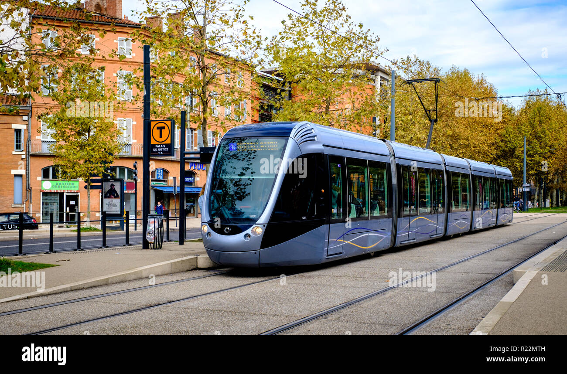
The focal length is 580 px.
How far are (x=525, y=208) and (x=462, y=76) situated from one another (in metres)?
16.2

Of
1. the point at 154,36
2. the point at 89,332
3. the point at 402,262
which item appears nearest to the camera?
the point at 89,332

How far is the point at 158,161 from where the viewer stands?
47.1 meters

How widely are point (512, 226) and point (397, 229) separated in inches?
648

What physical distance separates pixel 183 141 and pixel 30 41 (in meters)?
5.38

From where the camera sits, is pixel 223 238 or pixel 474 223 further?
pixel 474 223

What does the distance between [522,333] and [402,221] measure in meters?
10.4

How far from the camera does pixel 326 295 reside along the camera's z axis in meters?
9.00

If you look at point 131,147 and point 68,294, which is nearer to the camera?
point 68,294

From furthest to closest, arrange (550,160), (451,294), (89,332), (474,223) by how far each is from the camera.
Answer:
(550,160) → (474,223) → (451,294) → (89,332)

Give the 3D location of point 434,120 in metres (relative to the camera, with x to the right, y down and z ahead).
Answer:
(7.91, -3.49, 30.44)

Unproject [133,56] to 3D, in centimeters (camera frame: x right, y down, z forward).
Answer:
(-1191, -1039, 4597)

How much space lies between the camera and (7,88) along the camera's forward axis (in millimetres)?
10898

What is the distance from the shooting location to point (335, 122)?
2478cm

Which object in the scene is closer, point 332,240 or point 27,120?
point 332,240

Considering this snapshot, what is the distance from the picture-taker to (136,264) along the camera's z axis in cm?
1214

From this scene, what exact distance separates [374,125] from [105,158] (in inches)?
618

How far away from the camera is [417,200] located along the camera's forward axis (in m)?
17.2

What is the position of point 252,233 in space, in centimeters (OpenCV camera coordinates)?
(-57, 87, 1077)

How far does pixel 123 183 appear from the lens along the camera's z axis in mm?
27406

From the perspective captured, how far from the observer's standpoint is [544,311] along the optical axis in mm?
6859

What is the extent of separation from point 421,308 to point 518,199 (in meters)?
60.0

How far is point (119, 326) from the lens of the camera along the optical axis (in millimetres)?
6766
